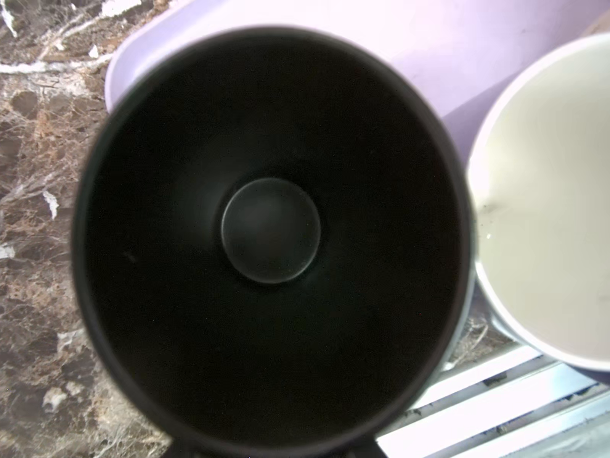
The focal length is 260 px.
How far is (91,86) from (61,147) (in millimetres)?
39

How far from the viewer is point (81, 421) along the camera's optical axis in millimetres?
146

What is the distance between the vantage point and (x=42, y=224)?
0.454 feet

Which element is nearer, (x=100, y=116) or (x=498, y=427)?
(x=100, y=116)

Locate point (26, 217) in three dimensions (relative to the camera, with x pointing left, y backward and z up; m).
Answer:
(0.173, -0.137, 0.007)

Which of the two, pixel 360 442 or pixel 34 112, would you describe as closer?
pixel 360 442

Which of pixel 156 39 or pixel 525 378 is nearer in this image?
pixel 156 39

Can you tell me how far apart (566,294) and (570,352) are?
4.0cm

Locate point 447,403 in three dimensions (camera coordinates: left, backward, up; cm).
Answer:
(-9.0, -18.0, -10.6)

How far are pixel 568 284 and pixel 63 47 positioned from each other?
279mm

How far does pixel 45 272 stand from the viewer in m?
0.14

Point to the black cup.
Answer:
[272, 230]

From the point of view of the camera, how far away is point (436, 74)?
0.16 m

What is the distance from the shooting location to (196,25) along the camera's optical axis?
0.14 metres

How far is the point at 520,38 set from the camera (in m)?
0.17

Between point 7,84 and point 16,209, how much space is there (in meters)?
0.07

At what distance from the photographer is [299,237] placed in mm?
150

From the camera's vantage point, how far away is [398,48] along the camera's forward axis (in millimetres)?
161
